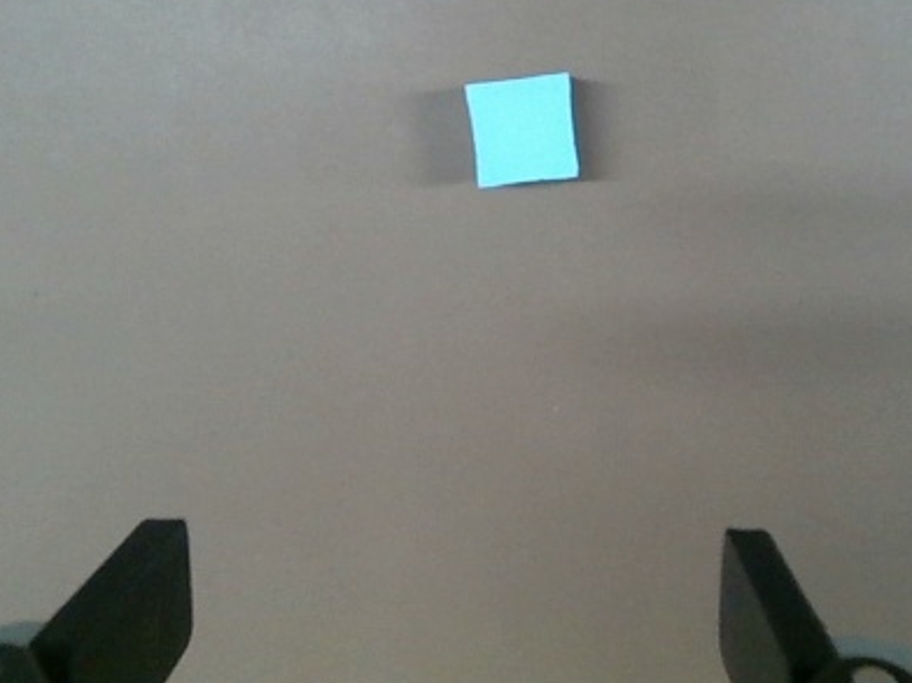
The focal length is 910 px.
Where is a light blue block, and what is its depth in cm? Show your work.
Position in the image: (518, 117)
Edges: (473, 137), (573, 124)
Apparent size = √((573 − 473)² + (137 − 124)²) = 101 px
Physical size ≈ 5.8 cm
Depth = focal length × physical size / apparent size = 910 × 5.8 / 101 = 52.3 cm
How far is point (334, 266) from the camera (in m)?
0.599
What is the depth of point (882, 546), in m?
0.624
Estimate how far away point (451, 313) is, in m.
0.604
